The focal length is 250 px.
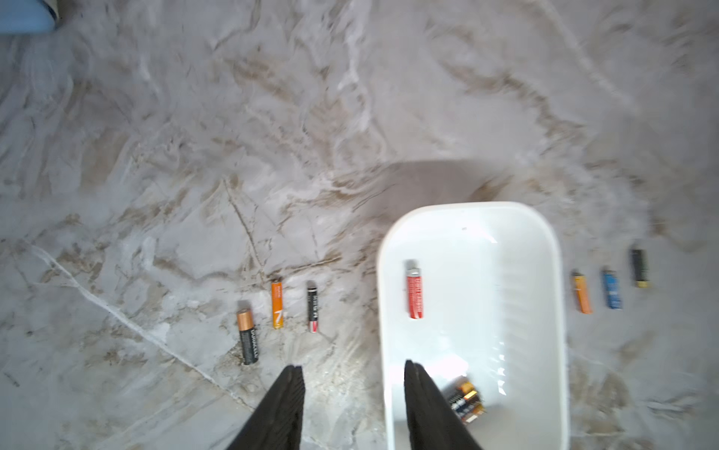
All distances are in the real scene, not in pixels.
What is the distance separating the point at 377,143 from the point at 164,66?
0.214 m

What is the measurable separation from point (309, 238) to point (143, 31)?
23.8 centimetres

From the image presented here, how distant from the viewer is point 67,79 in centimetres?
23.1

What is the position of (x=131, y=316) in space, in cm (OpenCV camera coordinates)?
(-21.1, 7.2, 23.8)

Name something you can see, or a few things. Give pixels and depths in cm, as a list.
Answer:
- orange battery [276,304]: 24.6 cm
- black red-ended battery [312,309]: 25.4 cm
- black copper-topped battery [247,337]: 24.0 cm

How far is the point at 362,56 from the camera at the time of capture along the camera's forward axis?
261 millimetres

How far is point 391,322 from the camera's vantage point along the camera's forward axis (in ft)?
0.865

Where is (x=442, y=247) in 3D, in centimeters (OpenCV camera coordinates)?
(9.2, 1.3, 26.8)

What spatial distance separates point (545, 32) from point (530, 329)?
1.001 ft

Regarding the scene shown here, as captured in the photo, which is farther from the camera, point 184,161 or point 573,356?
point 573,356

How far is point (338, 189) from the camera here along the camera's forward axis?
259 millimetres

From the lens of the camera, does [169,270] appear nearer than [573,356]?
Yes

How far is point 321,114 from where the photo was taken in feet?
0.843

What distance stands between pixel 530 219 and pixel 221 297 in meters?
0.288

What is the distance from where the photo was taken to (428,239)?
0.267m

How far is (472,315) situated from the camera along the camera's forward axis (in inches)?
10.77

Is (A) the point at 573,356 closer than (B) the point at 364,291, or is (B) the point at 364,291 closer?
(B) the point at 364,291

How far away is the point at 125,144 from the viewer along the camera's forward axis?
0.776 feet
